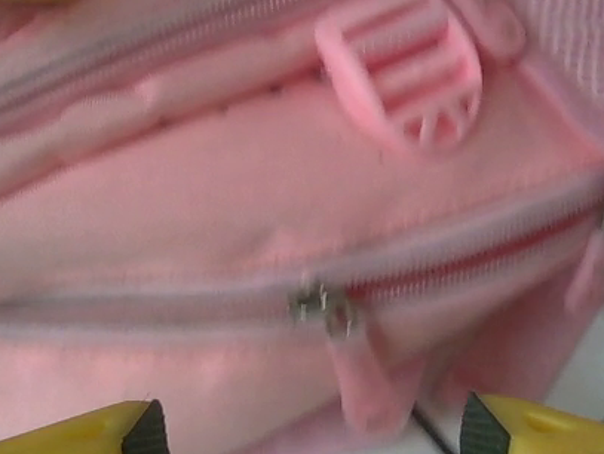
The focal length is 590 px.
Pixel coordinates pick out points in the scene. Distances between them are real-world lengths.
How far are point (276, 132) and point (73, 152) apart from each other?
0.149ft

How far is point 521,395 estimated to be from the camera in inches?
6.84

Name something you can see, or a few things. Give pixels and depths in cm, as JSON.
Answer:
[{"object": "bag", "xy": [199, 193], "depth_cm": 13.0}]

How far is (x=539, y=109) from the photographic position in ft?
0.471

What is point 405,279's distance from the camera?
134mm

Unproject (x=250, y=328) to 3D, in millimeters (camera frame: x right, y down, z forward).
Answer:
(-12, 24, 137)

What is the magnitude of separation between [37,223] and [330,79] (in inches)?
2.90

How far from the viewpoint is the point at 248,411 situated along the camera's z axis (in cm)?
14.5

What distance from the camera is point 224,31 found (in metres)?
0.133

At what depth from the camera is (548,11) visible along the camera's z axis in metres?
0.151

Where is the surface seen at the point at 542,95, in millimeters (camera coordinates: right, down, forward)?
(60, -33, 144)

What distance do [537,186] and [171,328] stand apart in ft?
0.305

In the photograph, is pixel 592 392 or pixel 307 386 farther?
pixel 592 392

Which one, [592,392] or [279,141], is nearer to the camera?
[279,141]

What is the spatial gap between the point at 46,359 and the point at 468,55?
12.9 centimetres

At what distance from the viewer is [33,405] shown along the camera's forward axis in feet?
0.505

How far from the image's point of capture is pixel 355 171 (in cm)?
13.4
